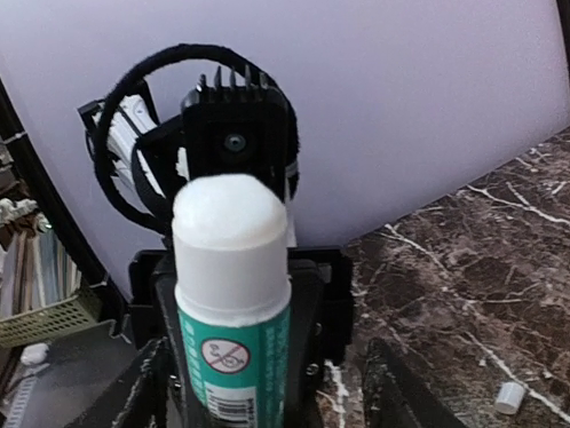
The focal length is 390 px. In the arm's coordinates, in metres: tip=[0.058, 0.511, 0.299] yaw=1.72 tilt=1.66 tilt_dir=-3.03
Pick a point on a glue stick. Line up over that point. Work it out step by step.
Glue stick: at (236, 341)
Where the gripper would land: (292, 403)
Gap right in the picture ≈ 0.004 m
Gap up in the picture ≈ -0.019 m, after correcting for the viewing angle (in raw pixels, the point is above the landing spot)
Picture right, in the arm's axes = (cos(yaw), sin(yaw)) = (cos(1.72), sin(1.72)) = (-0.149, 0.989)
Picture up, in the arm's axes = (-sin(yaw), cos(yaw)) = (-0.989, -0.149)
Move = gap right × picture right + gap up × picture up = 0.004 × (-0.149, 0.989) + (-0.019) × (-0.989, -0.149) = (0.018, 0.007) m
New position = tip + move = (0.058, 0.511) + (0.018, 0.007) = (0.076, 0.518) m
Distance to move = √(0.018² + 0.007²) = 0.019 m
Already lined up (within 0.02 m)? 0.019 < 0.02, so yes
